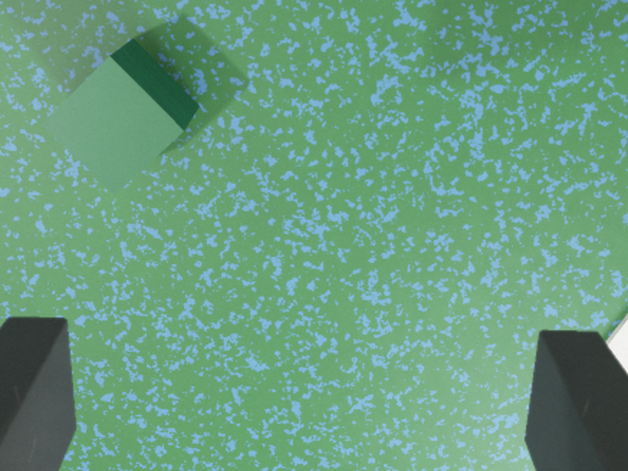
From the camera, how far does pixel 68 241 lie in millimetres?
268

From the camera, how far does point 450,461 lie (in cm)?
29.5

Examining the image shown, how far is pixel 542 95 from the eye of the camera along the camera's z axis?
0.25 m

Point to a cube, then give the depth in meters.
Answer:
(122, 117), 0.225 meters

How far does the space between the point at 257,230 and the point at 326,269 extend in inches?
0.96

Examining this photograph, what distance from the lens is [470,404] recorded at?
28.6cm

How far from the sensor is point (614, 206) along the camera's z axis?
259 millimetres

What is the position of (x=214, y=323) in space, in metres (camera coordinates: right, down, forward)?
(-0.031, 0.028, 0.278)

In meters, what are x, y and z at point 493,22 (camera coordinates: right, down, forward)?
(0.050, -0.059, 0.239)

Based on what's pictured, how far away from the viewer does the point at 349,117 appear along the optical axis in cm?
25.1

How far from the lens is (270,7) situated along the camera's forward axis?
239 millimetres

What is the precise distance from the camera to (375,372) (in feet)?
0.93
